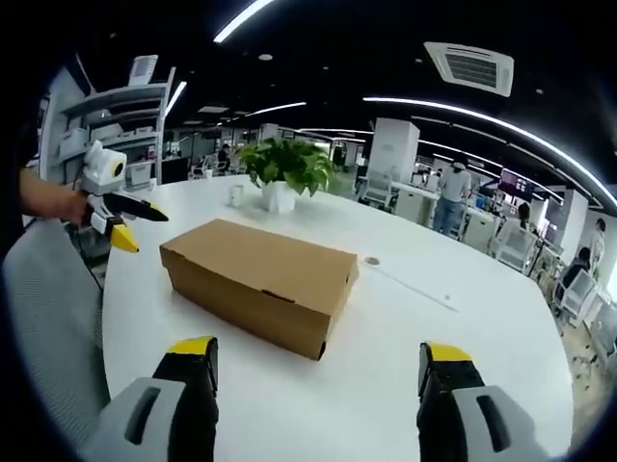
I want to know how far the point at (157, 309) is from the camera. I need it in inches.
9.9 in
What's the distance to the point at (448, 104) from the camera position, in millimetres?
2469 mm
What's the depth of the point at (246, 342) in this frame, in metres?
0.247 m
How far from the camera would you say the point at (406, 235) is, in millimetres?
759 mm
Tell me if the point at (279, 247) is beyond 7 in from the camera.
yes
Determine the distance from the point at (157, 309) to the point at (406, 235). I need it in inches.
32.1 in
